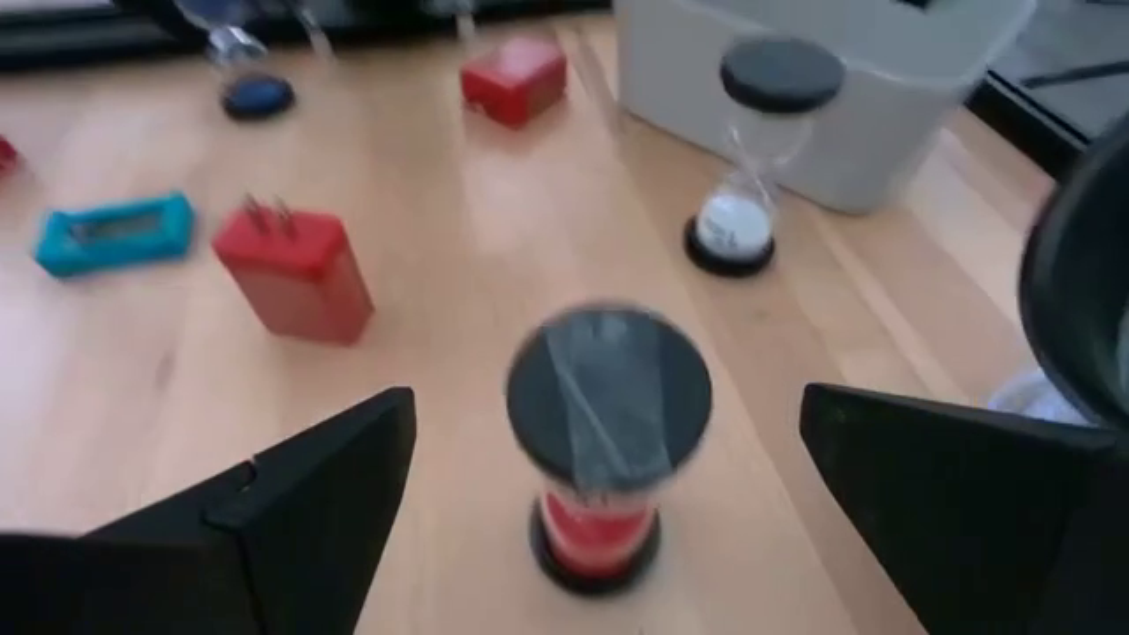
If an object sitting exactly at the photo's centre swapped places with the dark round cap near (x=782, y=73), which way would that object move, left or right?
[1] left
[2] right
2
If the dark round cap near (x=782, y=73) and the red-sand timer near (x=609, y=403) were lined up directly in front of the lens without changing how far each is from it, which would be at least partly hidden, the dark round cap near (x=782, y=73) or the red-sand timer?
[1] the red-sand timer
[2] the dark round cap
2
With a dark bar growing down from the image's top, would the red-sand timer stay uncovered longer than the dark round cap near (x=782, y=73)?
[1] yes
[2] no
1
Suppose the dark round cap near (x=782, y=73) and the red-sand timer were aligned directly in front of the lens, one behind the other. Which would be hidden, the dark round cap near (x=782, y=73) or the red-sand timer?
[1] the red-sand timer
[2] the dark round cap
2
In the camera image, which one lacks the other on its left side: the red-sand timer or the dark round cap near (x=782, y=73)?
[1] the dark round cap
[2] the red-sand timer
2
